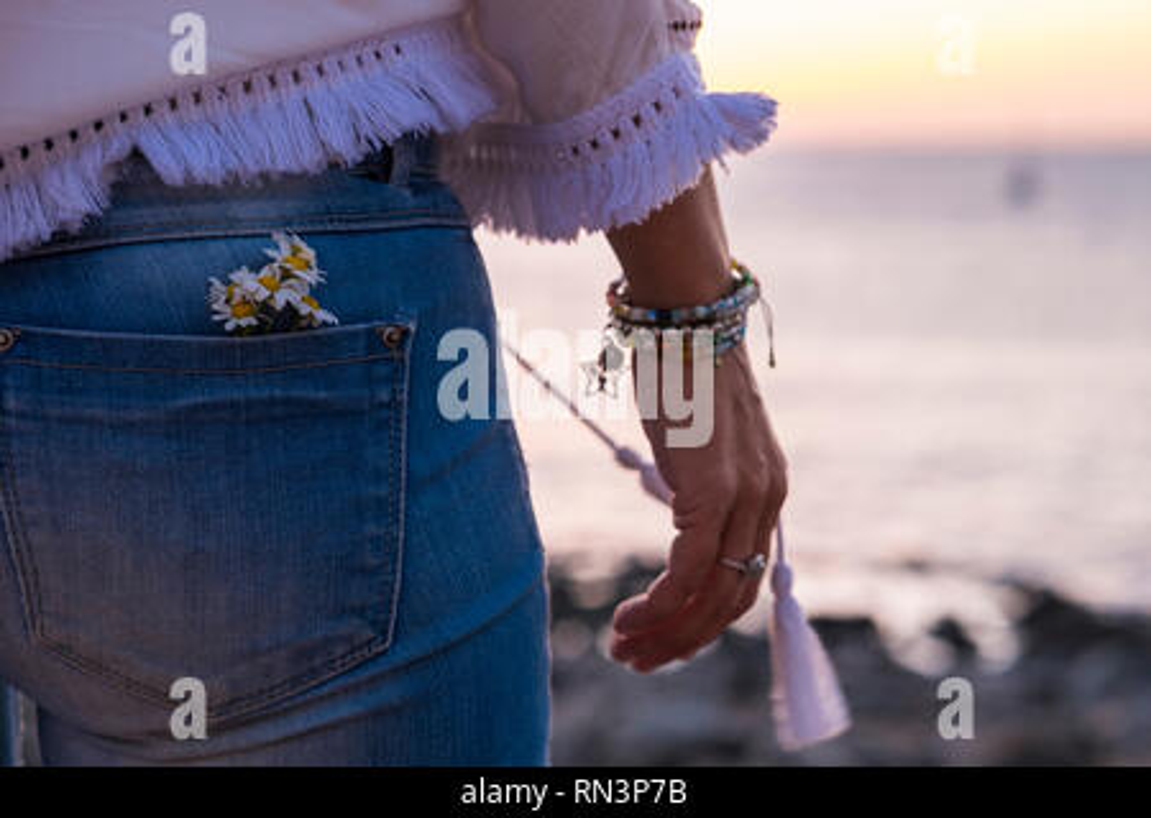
> Guess the length of the tassel at pixel <801, 671>.
about 0.085 m
> Estimate the camera's range to the tassel at pixel <801, 671>.
about 0.753 m
